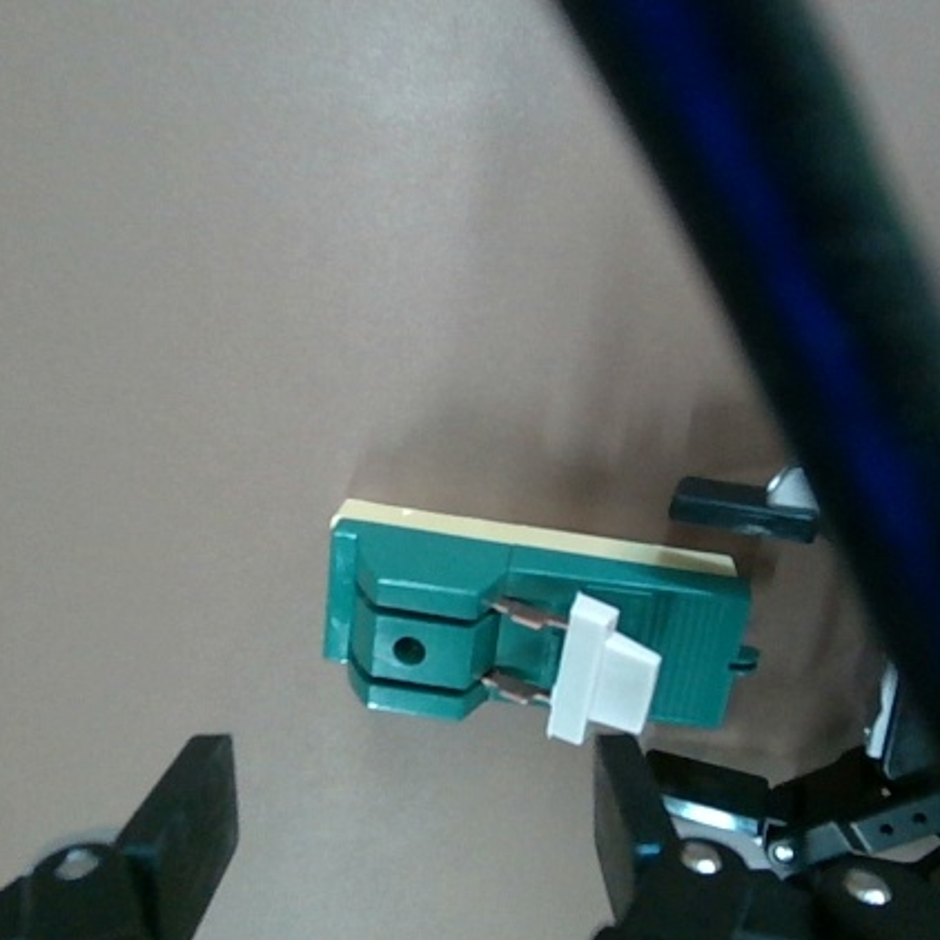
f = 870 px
The Euclidean distance from the gripper fingertips to the switch located at (533,642) is 8.0 centimetres.
